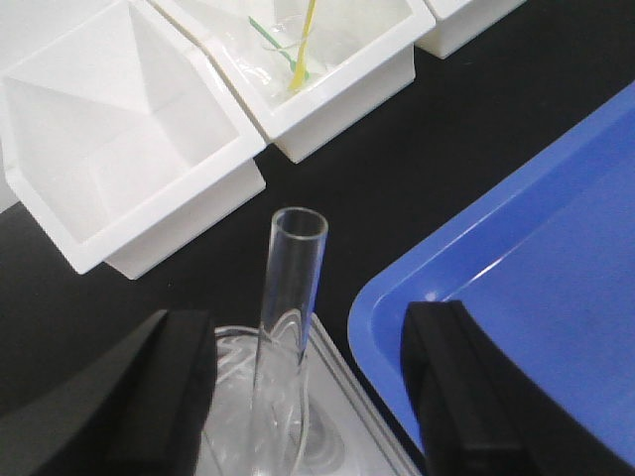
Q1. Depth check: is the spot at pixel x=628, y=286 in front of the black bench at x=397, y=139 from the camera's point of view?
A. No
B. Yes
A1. B

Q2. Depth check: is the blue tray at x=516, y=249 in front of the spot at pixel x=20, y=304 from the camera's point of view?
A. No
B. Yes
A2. B

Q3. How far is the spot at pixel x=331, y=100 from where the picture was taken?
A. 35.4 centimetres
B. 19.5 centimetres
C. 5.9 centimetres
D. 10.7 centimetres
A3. A

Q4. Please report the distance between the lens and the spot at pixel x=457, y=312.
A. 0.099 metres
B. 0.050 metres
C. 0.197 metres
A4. A

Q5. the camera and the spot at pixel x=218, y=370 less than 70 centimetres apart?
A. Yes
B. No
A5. A

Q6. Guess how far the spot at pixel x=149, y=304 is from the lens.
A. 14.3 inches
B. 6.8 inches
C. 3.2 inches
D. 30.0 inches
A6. A

